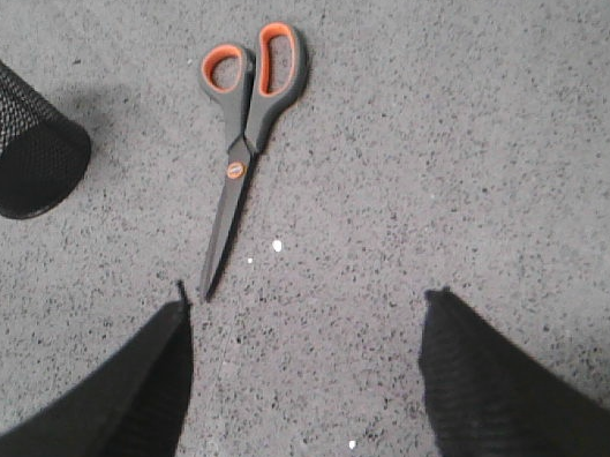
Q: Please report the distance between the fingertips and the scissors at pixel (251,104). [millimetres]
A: 262
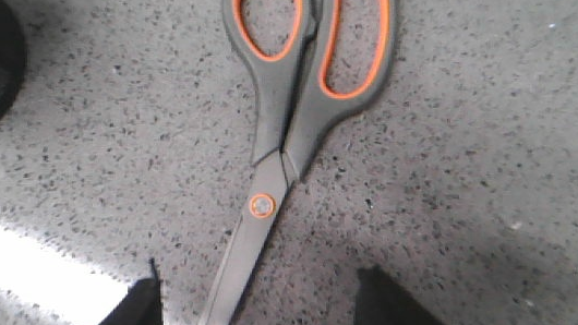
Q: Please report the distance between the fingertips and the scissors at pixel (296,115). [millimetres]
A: 126
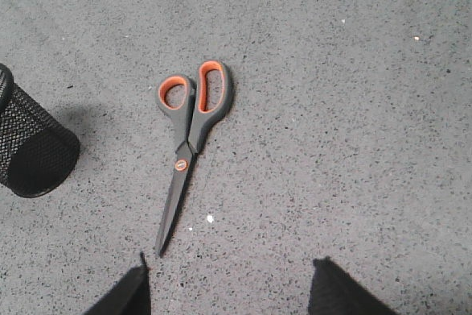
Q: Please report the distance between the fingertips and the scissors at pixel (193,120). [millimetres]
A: 261
